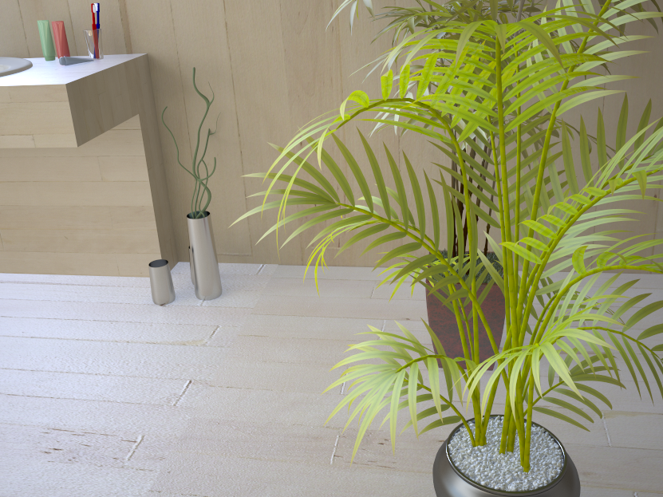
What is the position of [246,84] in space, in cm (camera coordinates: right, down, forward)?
(-28, -55, 232)

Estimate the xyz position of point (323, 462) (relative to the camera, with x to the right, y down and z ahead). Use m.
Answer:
(-0.02, 0.47, 1.60)

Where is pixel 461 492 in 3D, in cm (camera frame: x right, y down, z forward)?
(22, 42, 124)

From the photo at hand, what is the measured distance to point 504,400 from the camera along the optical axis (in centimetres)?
177

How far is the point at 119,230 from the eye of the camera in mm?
2478

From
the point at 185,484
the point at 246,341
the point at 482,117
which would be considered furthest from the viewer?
the point at 246,341

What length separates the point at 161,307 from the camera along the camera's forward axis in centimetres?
232

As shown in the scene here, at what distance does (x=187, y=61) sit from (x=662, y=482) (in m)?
1.80

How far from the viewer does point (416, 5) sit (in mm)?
2124

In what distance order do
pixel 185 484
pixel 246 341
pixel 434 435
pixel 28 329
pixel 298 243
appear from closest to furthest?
pixel 185 484 → pixel 434 435 → pixel 246 341 → pixel 28 329 → pixel 298 243

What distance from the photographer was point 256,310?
7.43ft

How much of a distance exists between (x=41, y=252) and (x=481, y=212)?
1.90 metres

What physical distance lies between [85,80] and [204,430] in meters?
1.02

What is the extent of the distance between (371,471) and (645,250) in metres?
1.28

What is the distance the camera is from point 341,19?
2179 millimetres

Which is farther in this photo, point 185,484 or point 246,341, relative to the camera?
point 246,341

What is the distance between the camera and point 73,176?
2.43 meters

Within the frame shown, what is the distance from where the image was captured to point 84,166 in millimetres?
2400

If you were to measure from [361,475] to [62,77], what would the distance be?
1336 mm

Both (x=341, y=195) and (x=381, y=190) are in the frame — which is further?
(x=341, y=195)

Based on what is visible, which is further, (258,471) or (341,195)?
(341,195)

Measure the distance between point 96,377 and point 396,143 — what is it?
1.17 m

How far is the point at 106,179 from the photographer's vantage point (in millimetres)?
2404
